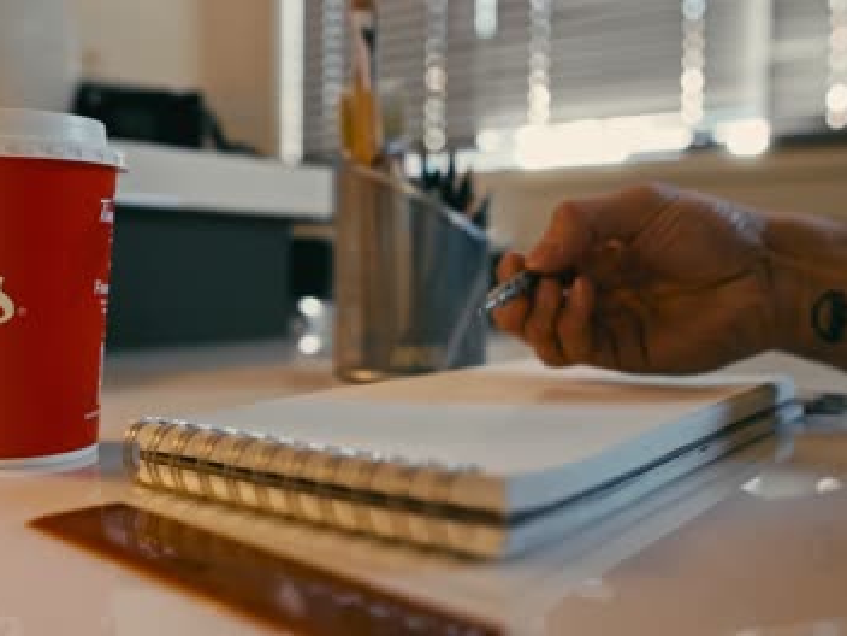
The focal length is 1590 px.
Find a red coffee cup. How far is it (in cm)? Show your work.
Location: (13, 283)
Opposite edges: (8, 109), (18, 466)
Size in the image = √((18 − 8)² + (466 − 109)²) = 357 px
True size ≈ 13.8 cm
Depth = focal length × true size ÷ size in the image = 1590 × 13.8 ÷ 357 = 61.5 cm
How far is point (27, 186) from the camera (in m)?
0.609
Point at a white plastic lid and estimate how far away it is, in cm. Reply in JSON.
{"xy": [10, 136], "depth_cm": 60.5}
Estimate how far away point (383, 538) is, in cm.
53.2
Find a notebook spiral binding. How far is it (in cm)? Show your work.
Location: (311, 485)
Opposite edges: (123, 442), (499, 523)
Size in the image = √((499 − 123)² + (523 − 442)²) = 385 px
True size ≈ 13.3 cm
Depth = focal length × true size ÷ size in the image = 1590 × 13.3 ÷ 385 = 54.9 cm
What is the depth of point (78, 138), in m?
0.620
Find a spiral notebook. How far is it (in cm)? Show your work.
Location: (463, 451)
Opposite edges: (131, 470), (795, 413)
Size in the image = √((795 − 131)² + (470 − 413)²) = 666 px
True size ≈ 24.4 cm
Depth = focal length × true size ÷ size in the image = 1590 × 24.4 ÷ 666 = 58.3 cm
